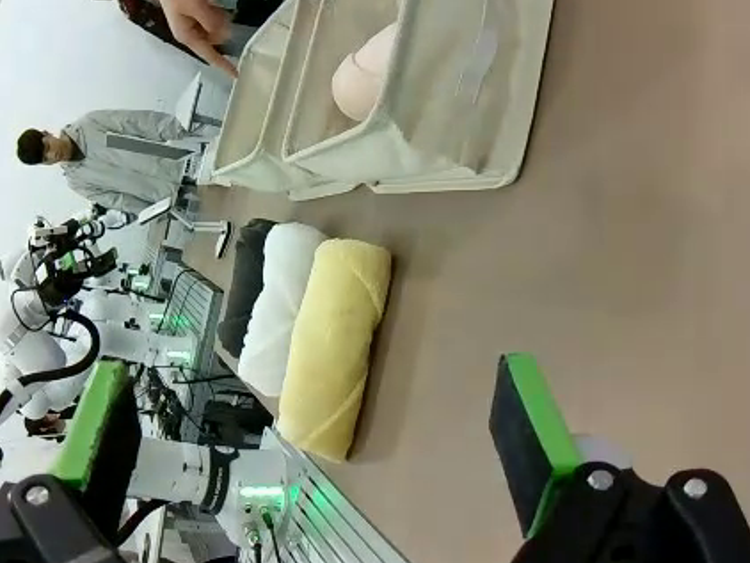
the yellow towel at x=345, y=301 measured width - 79 mm.
length estimate for the yellow towel at x=345, y=301 - 211 mm.
